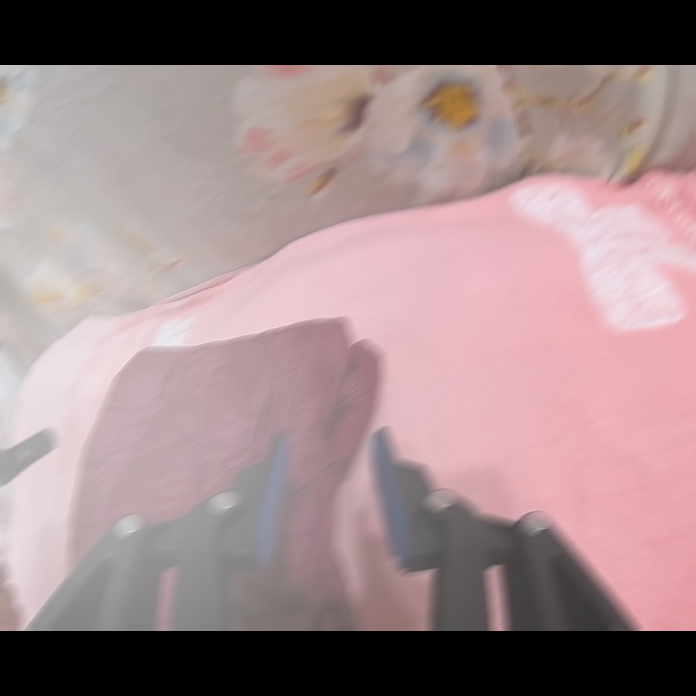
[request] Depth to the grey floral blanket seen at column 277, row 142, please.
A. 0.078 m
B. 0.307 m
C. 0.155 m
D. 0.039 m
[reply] B
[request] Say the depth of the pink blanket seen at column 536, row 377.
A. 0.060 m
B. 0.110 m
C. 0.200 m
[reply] C
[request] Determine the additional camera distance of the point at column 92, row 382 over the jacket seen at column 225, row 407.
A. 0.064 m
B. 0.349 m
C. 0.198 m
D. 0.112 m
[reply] C
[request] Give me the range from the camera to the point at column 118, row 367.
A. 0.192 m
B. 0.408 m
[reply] B
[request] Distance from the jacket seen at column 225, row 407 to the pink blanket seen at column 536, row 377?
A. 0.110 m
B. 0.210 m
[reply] B
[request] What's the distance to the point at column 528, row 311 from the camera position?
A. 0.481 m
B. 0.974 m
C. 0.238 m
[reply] C
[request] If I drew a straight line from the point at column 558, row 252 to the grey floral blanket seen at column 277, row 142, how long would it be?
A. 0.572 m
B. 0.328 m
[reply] B
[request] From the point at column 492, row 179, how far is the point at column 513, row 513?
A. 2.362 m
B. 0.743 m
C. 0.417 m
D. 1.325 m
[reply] C
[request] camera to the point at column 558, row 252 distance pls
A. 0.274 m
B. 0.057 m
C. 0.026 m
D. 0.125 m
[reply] A
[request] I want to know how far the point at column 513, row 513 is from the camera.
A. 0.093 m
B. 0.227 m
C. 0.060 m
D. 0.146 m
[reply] D
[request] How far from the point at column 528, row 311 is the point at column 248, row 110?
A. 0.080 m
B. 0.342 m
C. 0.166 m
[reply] B
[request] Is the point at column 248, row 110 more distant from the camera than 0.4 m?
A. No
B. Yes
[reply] A
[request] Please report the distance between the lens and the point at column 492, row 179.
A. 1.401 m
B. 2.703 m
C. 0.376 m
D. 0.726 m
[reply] C
